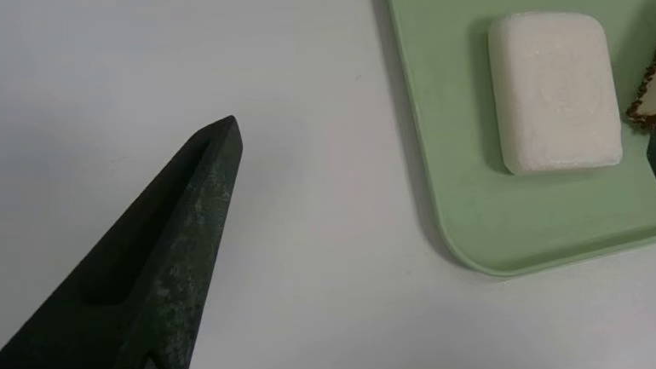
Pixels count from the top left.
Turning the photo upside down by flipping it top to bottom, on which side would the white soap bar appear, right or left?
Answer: right
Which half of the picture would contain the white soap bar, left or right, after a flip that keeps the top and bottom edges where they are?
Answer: left
